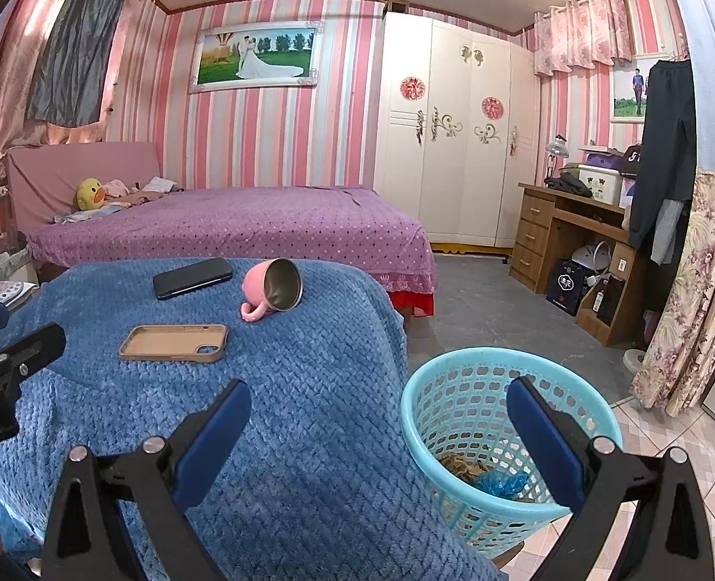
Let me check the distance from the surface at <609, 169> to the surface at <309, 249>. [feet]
About 6.3 feet, straight-line.
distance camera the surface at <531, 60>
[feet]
Approximately 6.8 feet.
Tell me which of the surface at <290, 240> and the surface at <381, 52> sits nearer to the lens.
The nearer one is the surface at <290, 240>.
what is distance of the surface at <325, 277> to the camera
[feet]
The camera is 1.8 feet from the surface at <325, 277>.
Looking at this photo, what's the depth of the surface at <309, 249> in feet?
Looks like 3.8 feet.
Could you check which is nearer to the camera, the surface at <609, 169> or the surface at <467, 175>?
The surface at <609, 169> is closest.
